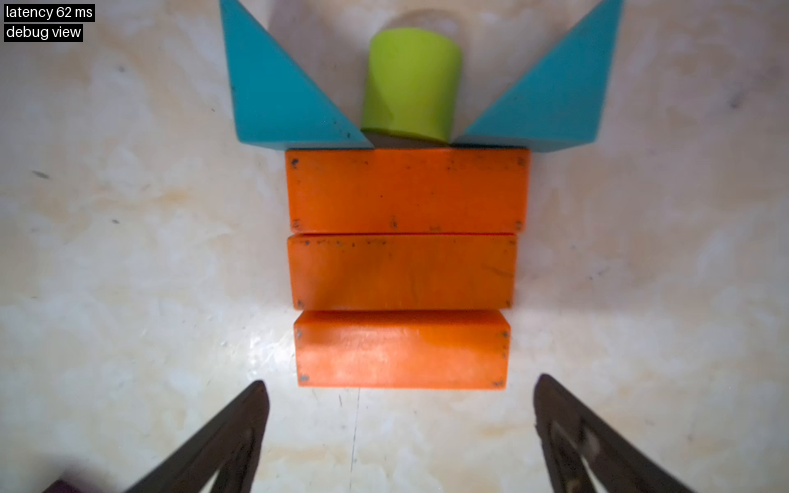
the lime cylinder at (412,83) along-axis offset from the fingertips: 44mm
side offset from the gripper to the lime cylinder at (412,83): right by 5mm
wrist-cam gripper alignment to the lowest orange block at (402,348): right by 2mm / up by 3mm
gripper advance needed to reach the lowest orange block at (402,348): 20mm
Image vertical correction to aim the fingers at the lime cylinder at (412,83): up
